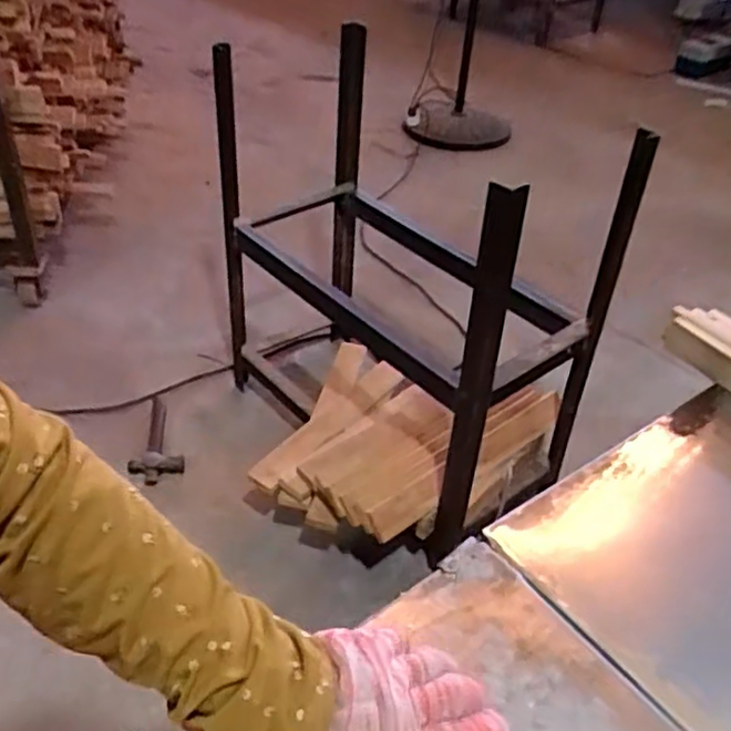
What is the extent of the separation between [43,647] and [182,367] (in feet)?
2.382

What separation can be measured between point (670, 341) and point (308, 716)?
22.21 inches

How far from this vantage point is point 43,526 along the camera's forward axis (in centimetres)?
34.1

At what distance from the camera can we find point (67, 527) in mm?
345

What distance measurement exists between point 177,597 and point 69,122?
74.63 inches

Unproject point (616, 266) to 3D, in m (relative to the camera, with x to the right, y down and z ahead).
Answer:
(0.389, -0.154, 1.158)

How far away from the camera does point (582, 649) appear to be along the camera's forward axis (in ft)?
1.698

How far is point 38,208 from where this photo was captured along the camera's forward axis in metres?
1.990

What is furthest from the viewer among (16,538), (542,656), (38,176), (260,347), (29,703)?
(38,176)

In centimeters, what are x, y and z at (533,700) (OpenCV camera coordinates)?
(11.1, 22.1, 49.3)

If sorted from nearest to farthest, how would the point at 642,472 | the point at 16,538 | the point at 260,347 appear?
the point at 16,538 < the point at 642,472 < the point at 260,347

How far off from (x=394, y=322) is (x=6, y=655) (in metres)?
1.412

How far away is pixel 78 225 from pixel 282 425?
1213mm

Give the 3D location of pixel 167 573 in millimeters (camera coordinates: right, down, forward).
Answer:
(-98, 103, 372)

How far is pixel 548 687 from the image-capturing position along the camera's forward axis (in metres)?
0.498

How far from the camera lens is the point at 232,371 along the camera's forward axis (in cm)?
180.1

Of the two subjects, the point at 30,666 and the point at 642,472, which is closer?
the point at 642,472

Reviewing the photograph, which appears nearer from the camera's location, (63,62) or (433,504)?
(433,504)

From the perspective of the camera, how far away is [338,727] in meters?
0.392

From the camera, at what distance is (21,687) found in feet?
4.234

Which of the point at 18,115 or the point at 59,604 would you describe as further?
the point at 18,115

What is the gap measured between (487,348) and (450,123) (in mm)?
1817

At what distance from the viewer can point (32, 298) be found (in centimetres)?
205.5
